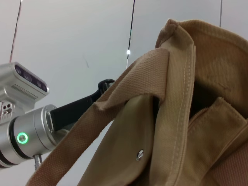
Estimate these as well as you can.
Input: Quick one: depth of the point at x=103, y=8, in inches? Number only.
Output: 35.6
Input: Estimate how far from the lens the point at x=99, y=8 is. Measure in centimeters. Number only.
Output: 89.4
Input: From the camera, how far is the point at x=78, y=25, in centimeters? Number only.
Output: 83.8
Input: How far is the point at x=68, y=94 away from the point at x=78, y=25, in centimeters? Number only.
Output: 24.9
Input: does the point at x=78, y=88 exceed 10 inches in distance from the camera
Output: yes
